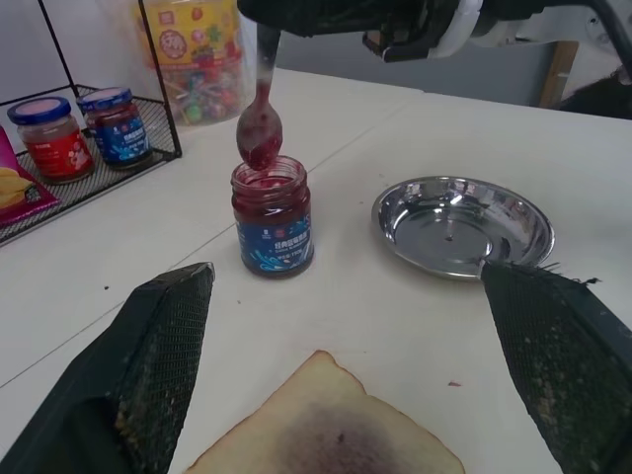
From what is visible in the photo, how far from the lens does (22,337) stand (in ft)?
0.869

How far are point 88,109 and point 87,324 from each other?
25.9 cm

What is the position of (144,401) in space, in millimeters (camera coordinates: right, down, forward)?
(-27, 26, 62)

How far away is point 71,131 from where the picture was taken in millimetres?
418

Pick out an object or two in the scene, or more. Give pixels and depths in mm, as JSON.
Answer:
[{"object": "bread slice", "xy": [330, 434], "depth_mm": 192}]

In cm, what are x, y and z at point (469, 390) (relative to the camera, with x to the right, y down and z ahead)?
(8.8, 8.3, 21.8)

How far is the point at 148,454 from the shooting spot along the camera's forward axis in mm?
64

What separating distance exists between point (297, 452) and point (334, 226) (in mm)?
204

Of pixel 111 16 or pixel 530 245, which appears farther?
pixel 111 16

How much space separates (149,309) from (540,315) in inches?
2.90

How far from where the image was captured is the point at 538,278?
0.078m

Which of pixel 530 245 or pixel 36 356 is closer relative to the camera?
pixel 36 356

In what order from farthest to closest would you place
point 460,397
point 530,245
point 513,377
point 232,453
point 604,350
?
point 530,245 > point 460,397 > point 232,453 > point 513,377 > point 604,350

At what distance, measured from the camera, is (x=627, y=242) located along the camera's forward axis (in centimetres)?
31.6

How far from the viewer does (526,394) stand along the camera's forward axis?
0.266ft

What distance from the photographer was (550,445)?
0.073 meters

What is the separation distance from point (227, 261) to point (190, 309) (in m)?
0.240

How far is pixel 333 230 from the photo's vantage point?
0.347 m
